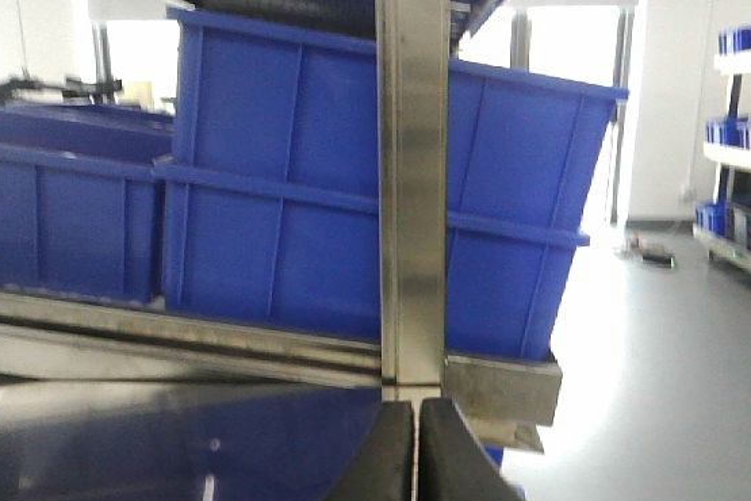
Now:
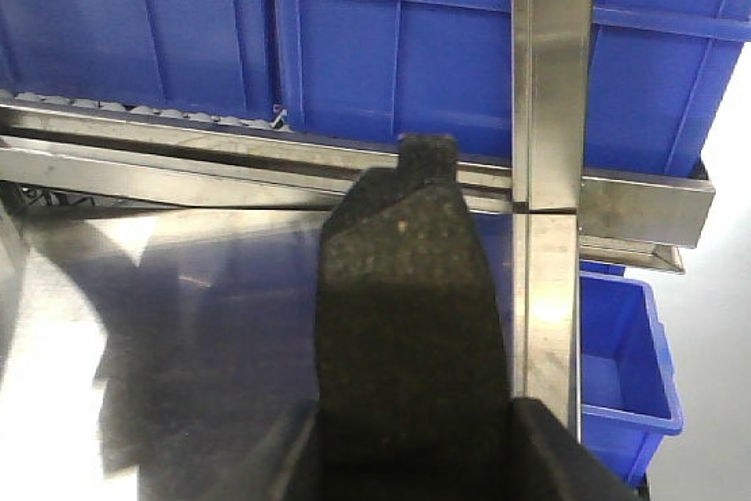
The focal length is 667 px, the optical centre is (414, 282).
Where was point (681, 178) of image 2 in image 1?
[533, 360]
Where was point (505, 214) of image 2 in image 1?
[375, 388]
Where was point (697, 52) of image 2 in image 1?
[537, 255]
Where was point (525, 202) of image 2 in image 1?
[393, 378]
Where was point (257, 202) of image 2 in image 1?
[121, 374]
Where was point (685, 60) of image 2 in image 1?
[527, 261]
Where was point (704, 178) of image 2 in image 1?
[553, 361]
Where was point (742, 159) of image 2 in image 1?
[600, 386]
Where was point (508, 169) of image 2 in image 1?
[377, 348]
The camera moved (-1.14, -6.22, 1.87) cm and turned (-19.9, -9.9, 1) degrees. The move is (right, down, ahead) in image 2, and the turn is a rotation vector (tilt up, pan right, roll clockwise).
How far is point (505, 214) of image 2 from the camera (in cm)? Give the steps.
In image 1: (375, 388)
Lens distortion: small
Without the rotation = (375, 388) rotated by (19.9, 9.9, -1) degrees = (492, 153)
Disparity in y = 153 - 214 = -61 px
Pixels from centre = 153 - 282 = -129 px
Depth = (focal length · move down - pixels from centre · move ahead) / disparity = (667 · (-6.22) - (-129) · 1.87) / (-61) = (-4148.74 - (-241.23)) / (-61) = -3907.51 / (-61) = 64.1 cm
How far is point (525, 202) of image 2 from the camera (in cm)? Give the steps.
In image 1: (393, 378)
Lens distortion: small
Without the rotation = (393, 378) rotated by (19.9, 9.9, -1) degrees = (510, 142)
Disparity in y = 142 - 202 = -60 px
Pixels from centre = 142 - 282 = -140 px
Depth = (focal length · move down - pixels from centre · move ahead) / disparity = (667 · (-6.22) - (-140) · 1.87) / (-60) = (-4148.74 - (-261.8)) / (-60) = -3886.94 / (-60) = 64.8 cm
